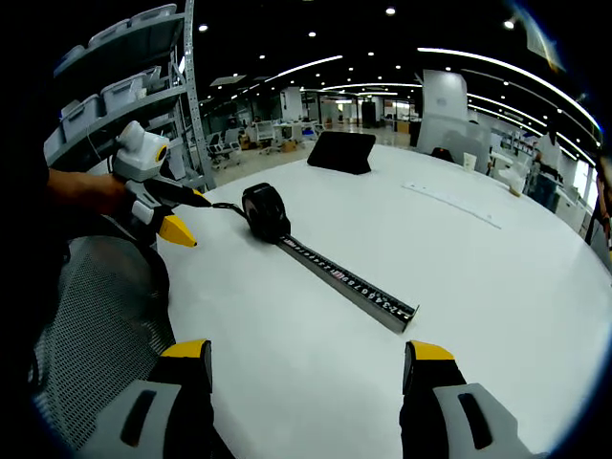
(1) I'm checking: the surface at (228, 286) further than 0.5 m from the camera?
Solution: no
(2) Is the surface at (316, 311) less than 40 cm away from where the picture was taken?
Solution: yes
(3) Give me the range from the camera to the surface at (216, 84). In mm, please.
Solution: 3441 mm
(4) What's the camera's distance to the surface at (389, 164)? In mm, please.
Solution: 651 mm
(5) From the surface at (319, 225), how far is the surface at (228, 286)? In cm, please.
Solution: 18.4 cm
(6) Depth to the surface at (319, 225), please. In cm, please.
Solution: 35.1 cm
